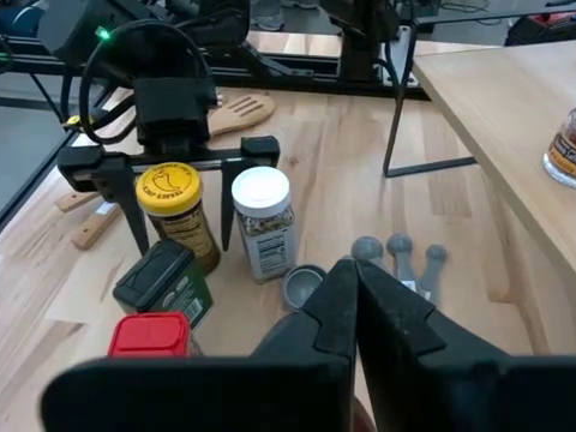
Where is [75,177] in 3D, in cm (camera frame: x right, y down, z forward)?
(-16.3, -3.0, 31.2)

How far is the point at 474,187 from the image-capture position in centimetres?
43.5

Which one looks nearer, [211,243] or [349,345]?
[349,345]

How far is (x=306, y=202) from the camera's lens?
0.43 meters

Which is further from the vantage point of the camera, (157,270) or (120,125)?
(120,125)

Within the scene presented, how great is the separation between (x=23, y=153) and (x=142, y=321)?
175.8 cm

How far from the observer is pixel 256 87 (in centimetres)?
58.2

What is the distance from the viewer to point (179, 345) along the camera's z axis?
254 mm

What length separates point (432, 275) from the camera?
1.177 feet

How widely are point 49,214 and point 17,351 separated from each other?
0.15 m

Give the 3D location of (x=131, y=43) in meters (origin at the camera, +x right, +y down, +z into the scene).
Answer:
(-0.115, -0.127, 0.295)

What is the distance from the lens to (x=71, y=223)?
0.43 m

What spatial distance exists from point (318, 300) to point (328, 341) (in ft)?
0.05

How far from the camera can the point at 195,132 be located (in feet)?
1.07

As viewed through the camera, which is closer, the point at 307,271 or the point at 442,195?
the point at 307,271

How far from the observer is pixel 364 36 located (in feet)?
1.65

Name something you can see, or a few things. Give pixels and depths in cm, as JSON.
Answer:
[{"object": "dark grey square tin", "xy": [162, 285], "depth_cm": 28.4}, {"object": "grey measuring spoons", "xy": [399, 255], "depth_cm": 37.4}, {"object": "white-capped jar", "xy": [262, 219], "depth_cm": 30.4}, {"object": "round yellow-capped jar", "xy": [178, 210], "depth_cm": 29.8}]

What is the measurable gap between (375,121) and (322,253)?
23.0 centimetres
